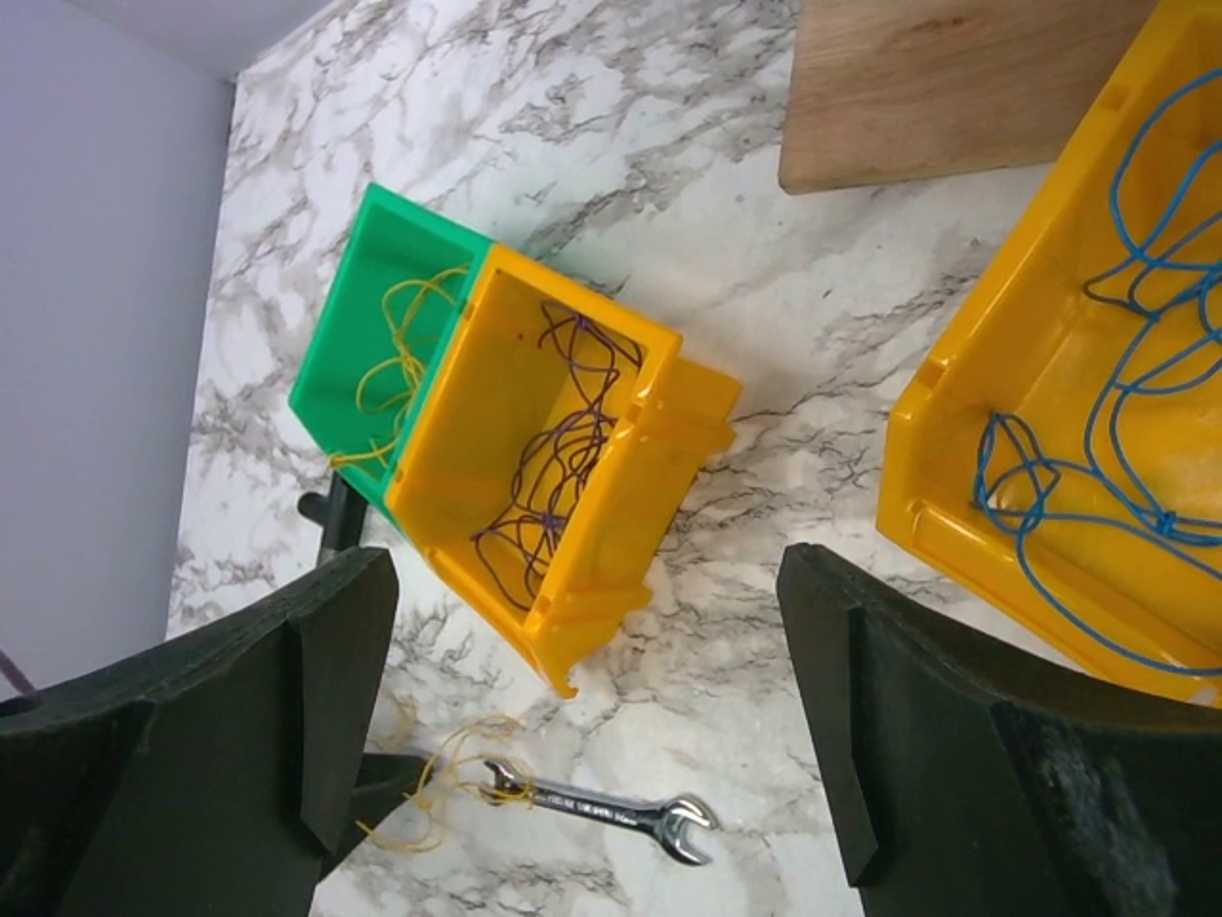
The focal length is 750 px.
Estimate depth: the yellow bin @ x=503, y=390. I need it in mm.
386
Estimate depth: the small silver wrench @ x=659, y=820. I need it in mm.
349
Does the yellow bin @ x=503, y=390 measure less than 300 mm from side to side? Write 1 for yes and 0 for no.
1
